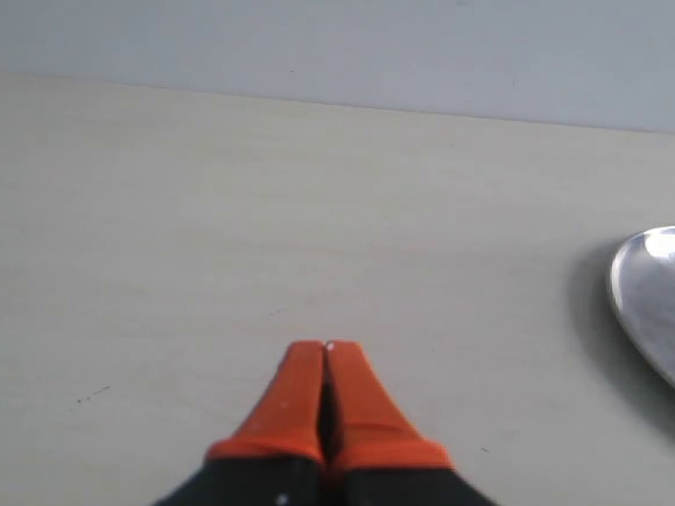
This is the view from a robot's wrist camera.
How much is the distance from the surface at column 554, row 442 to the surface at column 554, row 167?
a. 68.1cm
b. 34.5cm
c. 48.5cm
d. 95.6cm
b
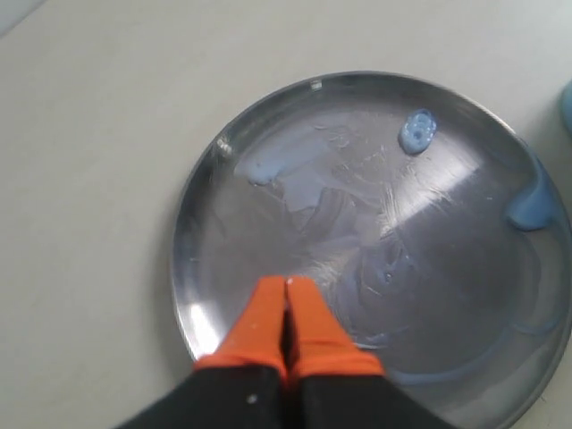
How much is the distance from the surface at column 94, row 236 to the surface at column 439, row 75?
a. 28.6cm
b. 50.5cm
a
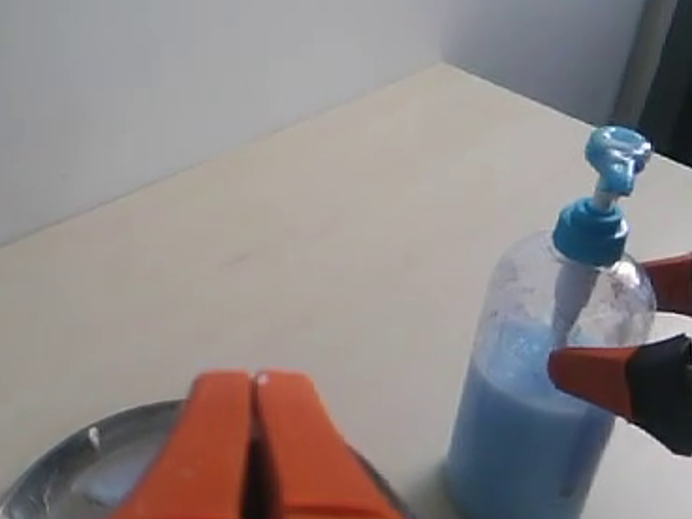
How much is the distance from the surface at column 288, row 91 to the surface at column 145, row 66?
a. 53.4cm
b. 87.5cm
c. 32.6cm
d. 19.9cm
d
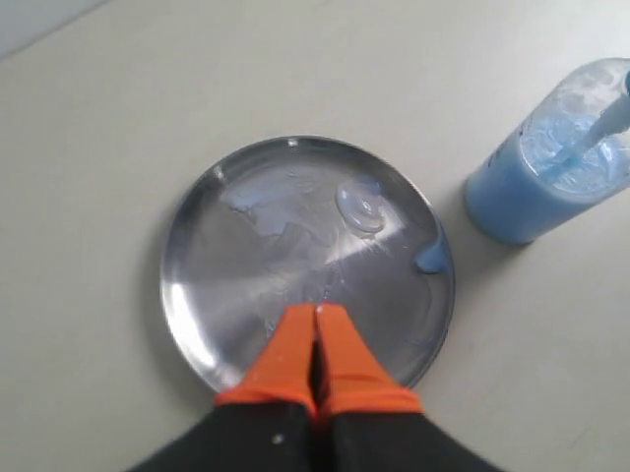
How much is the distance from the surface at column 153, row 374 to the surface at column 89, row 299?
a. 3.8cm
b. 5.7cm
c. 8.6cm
c
